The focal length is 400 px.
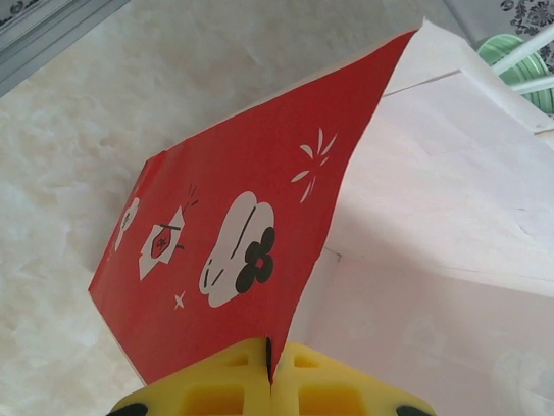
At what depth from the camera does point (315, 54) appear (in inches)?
16.42

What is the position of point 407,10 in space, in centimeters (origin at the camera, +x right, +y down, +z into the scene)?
(15.4, -23.2, 47.8)

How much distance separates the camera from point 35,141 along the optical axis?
0.988 feet

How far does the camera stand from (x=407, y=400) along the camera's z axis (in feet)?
0.217

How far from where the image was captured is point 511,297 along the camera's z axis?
25.8cm

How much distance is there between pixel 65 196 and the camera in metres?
0.308

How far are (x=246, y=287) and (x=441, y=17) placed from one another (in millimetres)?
520

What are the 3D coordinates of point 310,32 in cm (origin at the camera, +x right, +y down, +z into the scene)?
(3.5, -18.1, 41.6)

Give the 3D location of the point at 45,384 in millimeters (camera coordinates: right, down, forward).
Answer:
(-173, 132, 291)

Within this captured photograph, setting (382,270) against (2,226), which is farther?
(382,270)

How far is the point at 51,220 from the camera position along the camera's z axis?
30.2 cm

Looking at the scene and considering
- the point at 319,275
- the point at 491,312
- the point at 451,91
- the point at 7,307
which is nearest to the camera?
the point at 451,91

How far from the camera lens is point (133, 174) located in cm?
33.1

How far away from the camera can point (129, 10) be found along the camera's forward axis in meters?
0.339

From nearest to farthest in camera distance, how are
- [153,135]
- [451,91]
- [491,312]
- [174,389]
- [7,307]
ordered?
[174,389], [451,91], [491,312], [7,307], [153,135]

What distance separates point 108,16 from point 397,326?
0.342m

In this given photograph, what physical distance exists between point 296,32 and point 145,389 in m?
0.402

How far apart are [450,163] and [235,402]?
0.437ft

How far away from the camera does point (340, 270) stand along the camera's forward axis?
375mm

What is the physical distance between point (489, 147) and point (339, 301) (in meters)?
0.238

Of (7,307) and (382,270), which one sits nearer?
(7,307)

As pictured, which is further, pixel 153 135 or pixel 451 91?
pixel 153 135

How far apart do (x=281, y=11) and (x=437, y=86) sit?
32.2 cm
